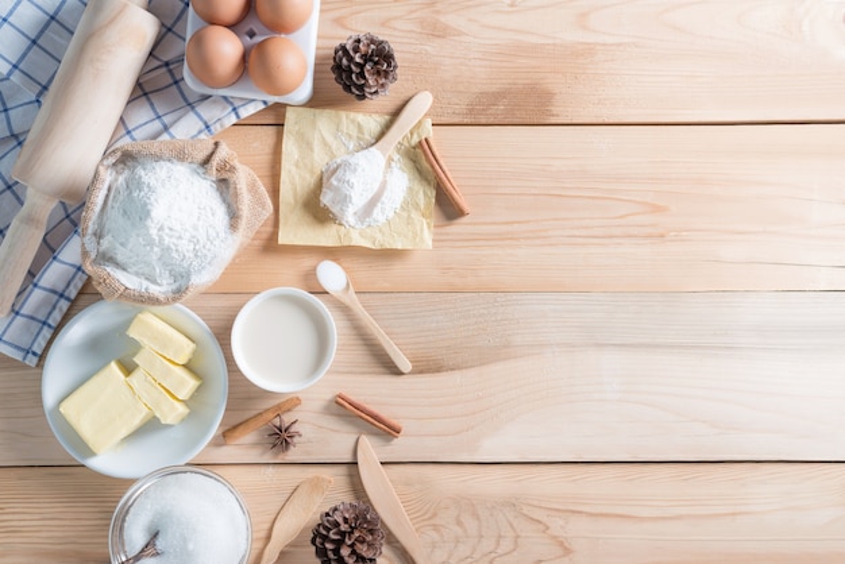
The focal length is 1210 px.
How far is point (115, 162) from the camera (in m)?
0.858
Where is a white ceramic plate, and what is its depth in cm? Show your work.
Position in the image: (112, 344)
Endpoints: (53, 342), (213, 433)
Size in pixels = √((213 − 53)² + (433 − 342)²) = 184 px
Physical size ≈ 13.9 cm
Depth = focal length × physical size / size in pixels = 1210 × 13.9 / 184 = 91.4 cm
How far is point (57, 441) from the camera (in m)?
0.928
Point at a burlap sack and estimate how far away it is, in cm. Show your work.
Position in the image: (178, 151)
Endpoints: (83, 262), (247, 167)
Size in pixels = √((247 − 83)² + (262 − 167)²) = 190 px
Physical size ≈ 13.6 cm
Depth = focal length × physical size / size in pixels = 1210 × 13.6 / 190 = 86.6 cm
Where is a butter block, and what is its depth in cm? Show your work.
Position in the image: (104, 409)
Endpoints: (83, 439), (126, 371)
Size in pixels = √((126 − 83)² + (439 − 371)²) = 80 px
Physical size ≈ 5.9 cm
Depth = focal length × physical size / size in pixels = 1210 × 5.9 / 80 = 89.2 cm
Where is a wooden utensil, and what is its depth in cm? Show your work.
Position in the image: (348, 297)
Endpoints: (320, 263), (409, 371)
Size in pixels = √((409 − 320)² + (371 − 263)²) = 140 px
Physical size ≈ 10.7 cm
Depth = focal length × physical size / size in pixels = 1210 × 10.7 / 140 = 92.5 cm
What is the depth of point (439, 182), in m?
0.934
